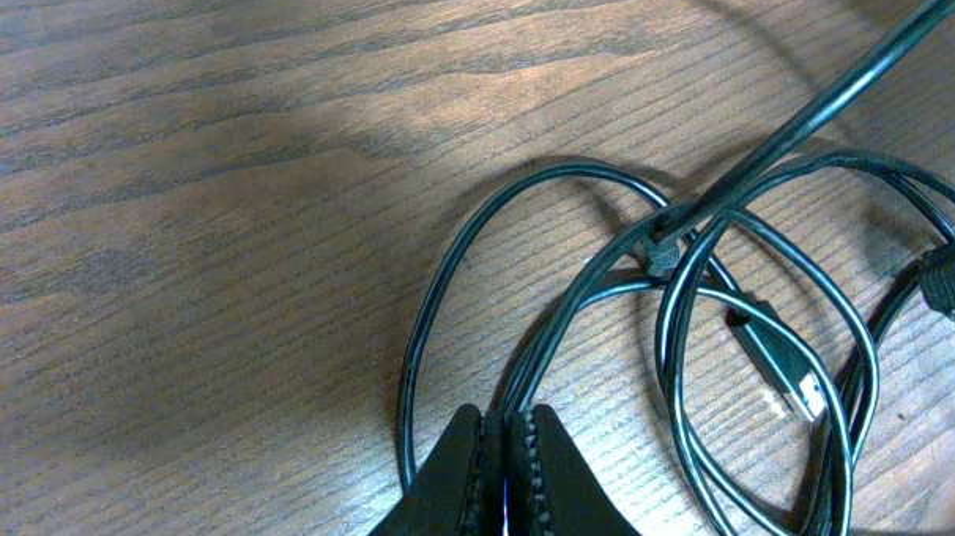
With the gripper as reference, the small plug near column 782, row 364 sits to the right.
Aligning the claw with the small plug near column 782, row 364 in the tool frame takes 8.9 centimeters to the right and 3.2 centimeters down.
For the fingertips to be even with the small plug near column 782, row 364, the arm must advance 6.1 centimeters.
